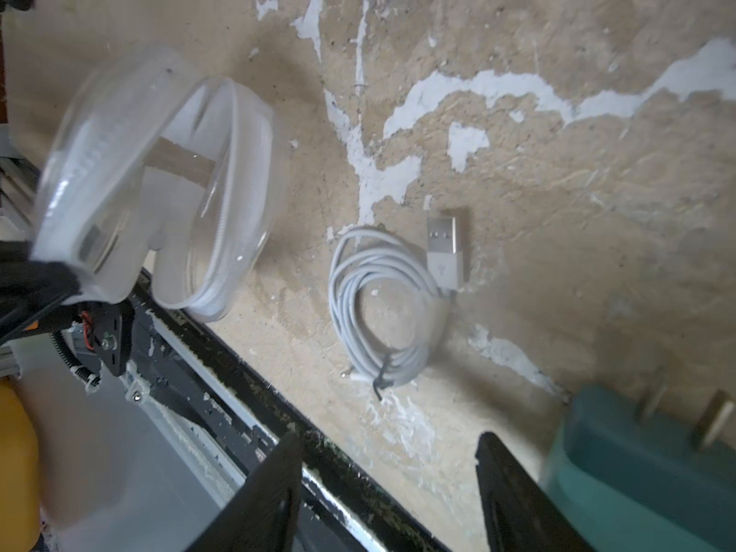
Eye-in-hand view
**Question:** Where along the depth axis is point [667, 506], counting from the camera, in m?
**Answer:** 0.071 metres

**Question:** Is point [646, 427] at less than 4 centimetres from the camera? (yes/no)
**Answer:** No

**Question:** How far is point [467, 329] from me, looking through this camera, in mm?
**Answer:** 122 millimetres

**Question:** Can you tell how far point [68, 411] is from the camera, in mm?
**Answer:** 416 millimetres

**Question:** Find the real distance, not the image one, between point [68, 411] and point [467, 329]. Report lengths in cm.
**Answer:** 52.8 centimetres

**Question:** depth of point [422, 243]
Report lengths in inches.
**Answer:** 5.0 inches

